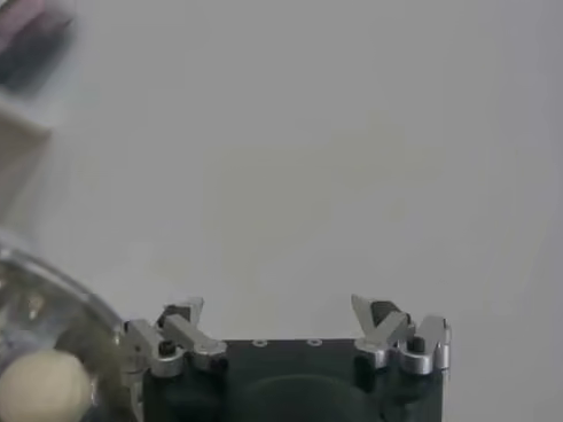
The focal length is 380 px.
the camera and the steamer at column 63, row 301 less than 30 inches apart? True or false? true
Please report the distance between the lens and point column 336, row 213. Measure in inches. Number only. 22.0
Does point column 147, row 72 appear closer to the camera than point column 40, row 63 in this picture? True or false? true
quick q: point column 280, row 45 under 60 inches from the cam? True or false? true
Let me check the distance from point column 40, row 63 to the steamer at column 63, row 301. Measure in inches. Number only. 36.4
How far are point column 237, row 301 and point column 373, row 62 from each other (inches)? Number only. 17.1
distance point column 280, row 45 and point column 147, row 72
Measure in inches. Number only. 12.6
